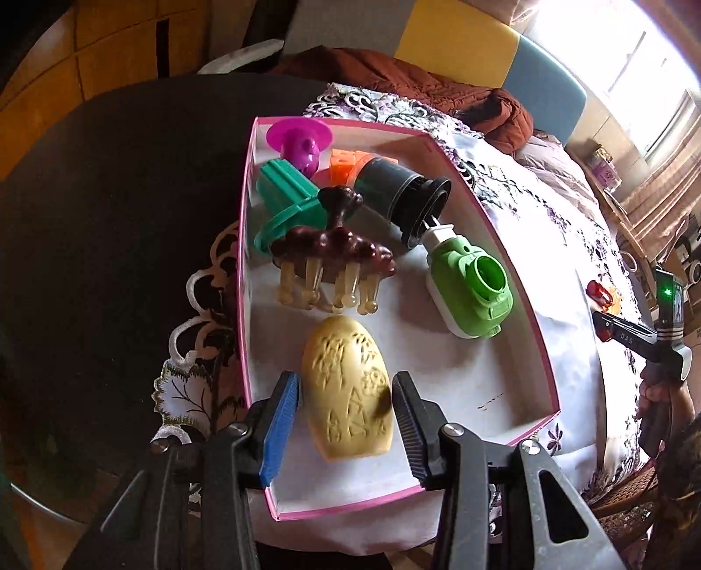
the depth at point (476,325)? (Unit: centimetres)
14.8
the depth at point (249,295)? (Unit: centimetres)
14.9
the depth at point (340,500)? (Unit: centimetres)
10.5
